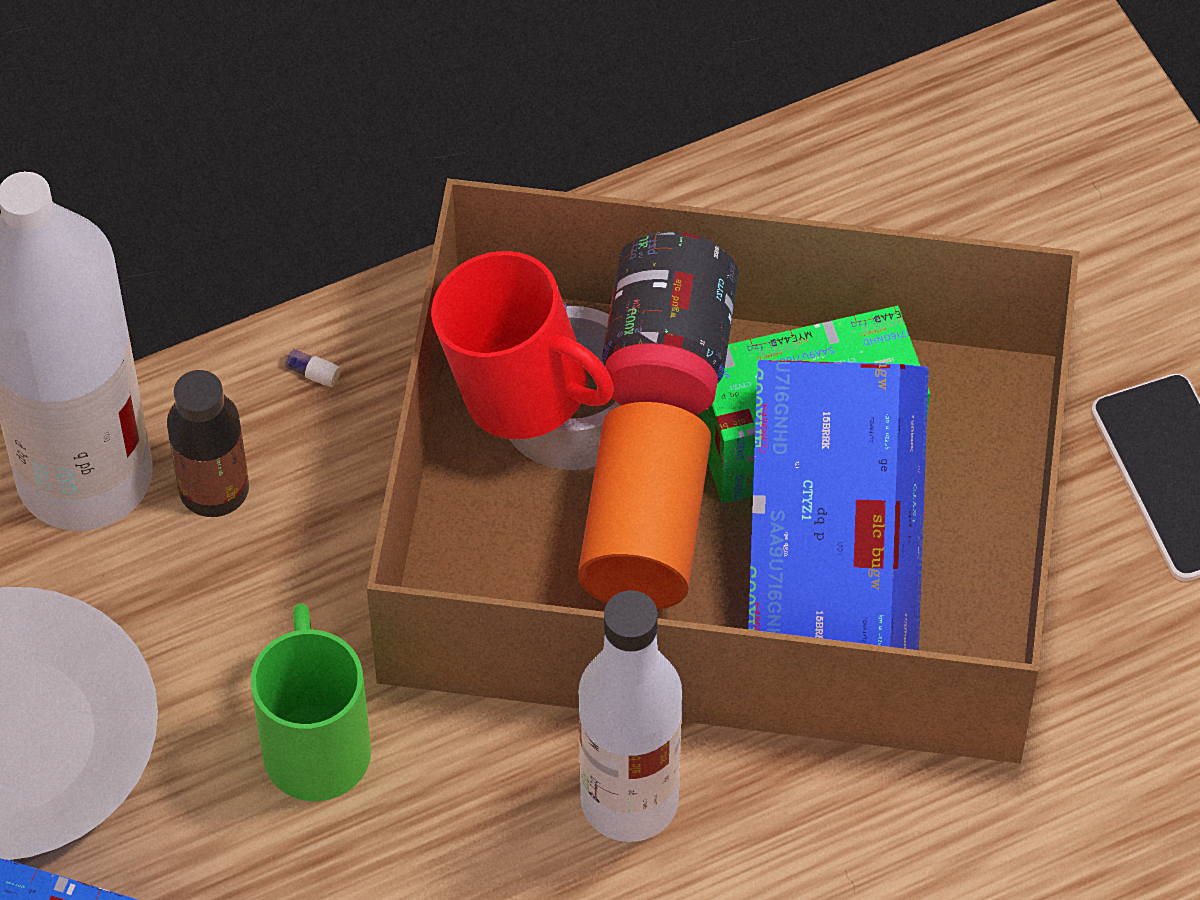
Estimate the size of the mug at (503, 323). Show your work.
Real size ≈ 11.8 cm
Endpoints: (470, 259), (556, 427)
Apparent size = √((556 − 470)² + (427 − 259)²) = 189 px
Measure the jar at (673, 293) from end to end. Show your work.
Real size ≈ 10.5 cm
Endpoints: (657, 402), (682, 233)
Apparent size = √((682 − 657)² + (402 − 233)²) = 171 px
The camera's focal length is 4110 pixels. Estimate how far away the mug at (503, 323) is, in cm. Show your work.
Distance = focal length × real size / apparent size = 4110 × 11.8 / 189 = 256.6 cm
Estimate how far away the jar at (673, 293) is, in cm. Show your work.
Distance = focal length × real size / apparent size = 4110 × 10.5 / 171 = 252.4 cm
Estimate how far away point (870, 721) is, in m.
2.497
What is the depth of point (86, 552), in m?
2.596
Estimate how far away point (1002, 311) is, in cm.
263.0
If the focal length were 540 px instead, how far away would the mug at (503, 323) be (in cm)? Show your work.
Distance = focal length × real size / apparent size = 540 × 11.8 / 189 = 33.7 cm
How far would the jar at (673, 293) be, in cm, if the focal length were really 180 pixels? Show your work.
Distance = focal length × real size / apparent size = 180 × 10.5 / 171 = 11.1 cm
